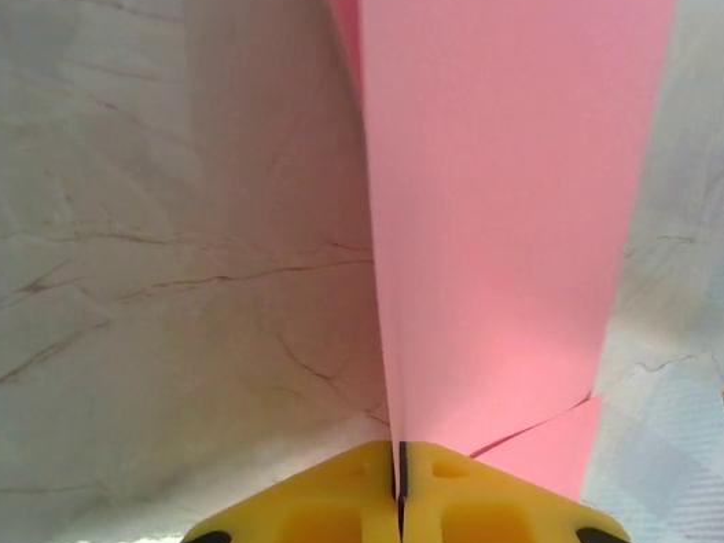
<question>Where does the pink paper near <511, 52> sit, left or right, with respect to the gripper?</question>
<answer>Right.</answer>
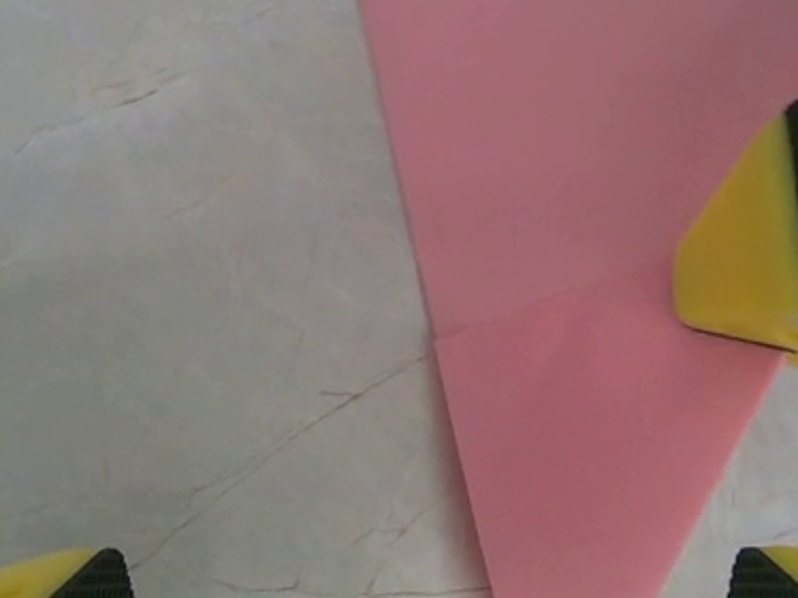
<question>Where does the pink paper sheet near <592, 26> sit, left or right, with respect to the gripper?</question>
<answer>Right.</answer>
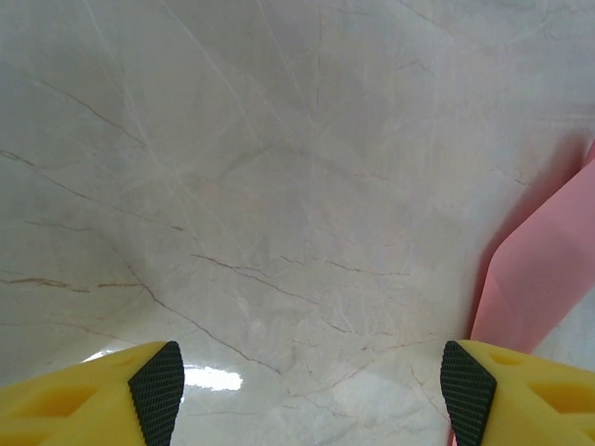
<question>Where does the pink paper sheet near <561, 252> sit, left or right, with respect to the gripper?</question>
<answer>Right.</answer>
